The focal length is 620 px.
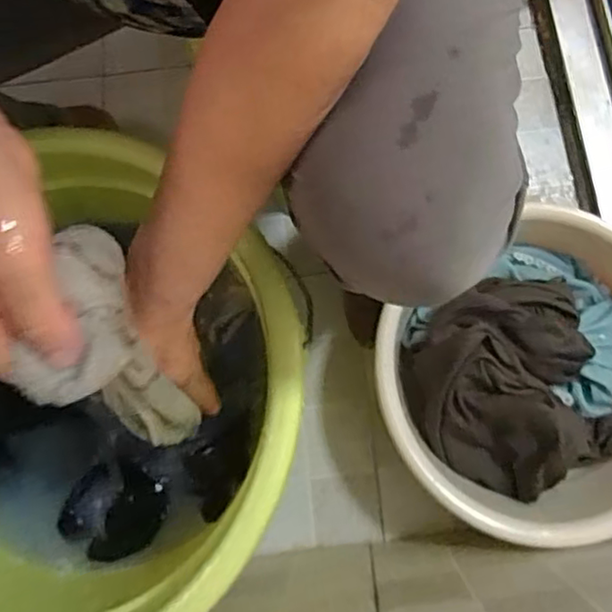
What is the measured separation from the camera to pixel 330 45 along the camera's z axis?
0.260 metres

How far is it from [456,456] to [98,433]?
0.344 m

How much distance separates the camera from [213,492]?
1.866 feet

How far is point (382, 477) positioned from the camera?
727 millimetres

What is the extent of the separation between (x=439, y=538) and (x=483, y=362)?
0.766 feet

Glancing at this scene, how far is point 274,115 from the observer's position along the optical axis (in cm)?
28.3

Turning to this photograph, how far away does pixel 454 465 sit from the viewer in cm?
66.1

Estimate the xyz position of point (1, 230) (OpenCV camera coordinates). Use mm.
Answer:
(-121, -33, 259)

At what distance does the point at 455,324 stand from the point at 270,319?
0.247 meters

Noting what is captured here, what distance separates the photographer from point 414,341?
2.230 feet

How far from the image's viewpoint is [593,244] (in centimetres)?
65.5

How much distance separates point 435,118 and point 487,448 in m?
0.451

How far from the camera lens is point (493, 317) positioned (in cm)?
60.8

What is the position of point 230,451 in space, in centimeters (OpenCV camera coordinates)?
(-6.2, 11.9, 57.3)

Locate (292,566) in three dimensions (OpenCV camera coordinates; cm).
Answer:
(-0.9, 24.0, 64.9)

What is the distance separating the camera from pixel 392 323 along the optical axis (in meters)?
0.620
